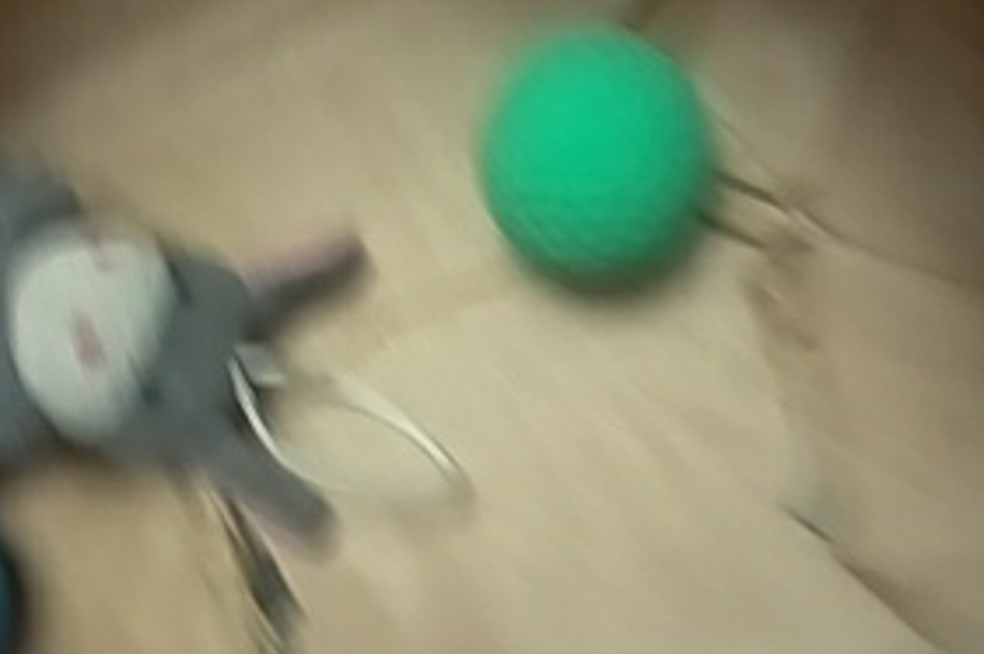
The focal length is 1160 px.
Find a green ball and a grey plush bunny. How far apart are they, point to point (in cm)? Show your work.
Green ball: at (600, 138), depth ≈ 19.0 cm
Grey plush bunny: at (103, 340), depth ≈ 18.8 cm
Gap in the image plane ≈ 8.8 cm
Depth gap = 19.0 - 18.8 = 0.2 cm
Straight-line distance = √(gap in the image plane² + depth gap²) = √(8.8² + 0.2²) = 8.8 cm
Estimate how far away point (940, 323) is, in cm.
19.7
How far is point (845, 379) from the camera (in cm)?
20.0
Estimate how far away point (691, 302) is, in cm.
20.7
